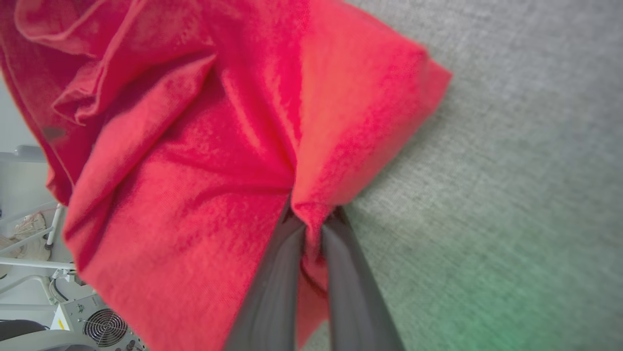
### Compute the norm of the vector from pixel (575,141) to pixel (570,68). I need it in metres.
0.019 meters

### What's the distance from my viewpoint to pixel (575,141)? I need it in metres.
0.057 meters

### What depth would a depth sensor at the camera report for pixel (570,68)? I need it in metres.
0.057 meters

